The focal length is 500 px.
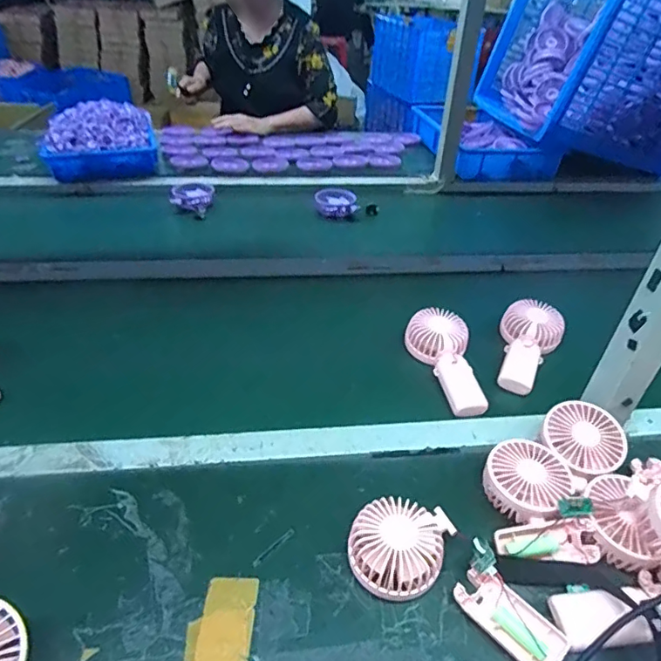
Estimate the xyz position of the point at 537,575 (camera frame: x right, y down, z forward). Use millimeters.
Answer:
(198, 234, 476)

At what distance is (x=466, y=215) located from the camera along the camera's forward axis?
1.225 meters

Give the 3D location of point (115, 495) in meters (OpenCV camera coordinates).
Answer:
(-0.228, 0.175, 0.529)

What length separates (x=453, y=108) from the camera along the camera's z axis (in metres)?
1.193

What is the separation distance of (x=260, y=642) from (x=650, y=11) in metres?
1.519

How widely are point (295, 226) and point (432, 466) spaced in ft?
2.270

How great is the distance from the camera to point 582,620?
43.5cm

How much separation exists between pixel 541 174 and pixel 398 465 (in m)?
1.088

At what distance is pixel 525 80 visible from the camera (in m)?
1.551

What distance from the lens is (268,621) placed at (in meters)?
0.438

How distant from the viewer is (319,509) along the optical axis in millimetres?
530

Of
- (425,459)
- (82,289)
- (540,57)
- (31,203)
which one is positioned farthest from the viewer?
(540,57)

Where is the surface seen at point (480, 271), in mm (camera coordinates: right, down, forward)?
(283, -111, 944)

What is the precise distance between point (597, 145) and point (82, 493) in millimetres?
1453

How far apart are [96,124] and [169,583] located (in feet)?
3.934

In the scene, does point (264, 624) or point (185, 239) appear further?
point (185, 239)

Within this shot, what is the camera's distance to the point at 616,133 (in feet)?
4.379

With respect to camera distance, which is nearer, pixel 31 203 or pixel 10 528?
pixel 10 528

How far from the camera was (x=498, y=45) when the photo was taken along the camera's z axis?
5.379 ft

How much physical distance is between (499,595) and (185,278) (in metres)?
0.685

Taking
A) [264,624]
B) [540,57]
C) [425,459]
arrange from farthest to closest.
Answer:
[540,57] > [425,459] > [264,624]

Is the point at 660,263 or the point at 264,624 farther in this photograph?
the point at 660,263

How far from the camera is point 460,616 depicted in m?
0.447
